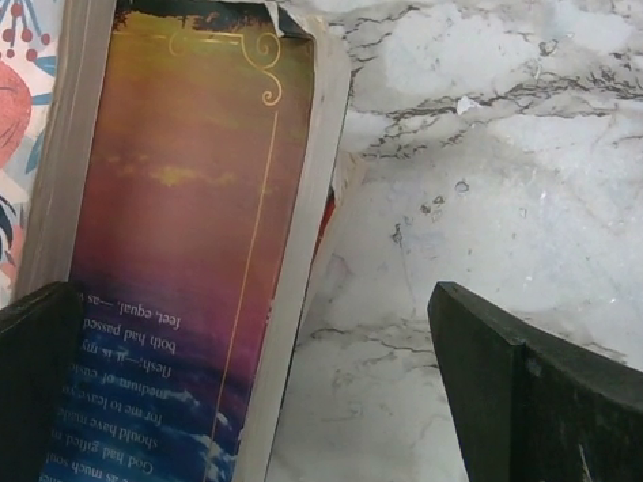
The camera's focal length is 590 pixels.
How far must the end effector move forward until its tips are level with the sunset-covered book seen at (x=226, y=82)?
0.038 m
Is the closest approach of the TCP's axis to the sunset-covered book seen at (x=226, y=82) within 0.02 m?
No
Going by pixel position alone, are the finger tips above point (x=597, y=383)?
Yes
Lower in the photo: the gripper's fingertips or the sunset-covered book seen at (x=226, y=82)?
The gripper's fingertips
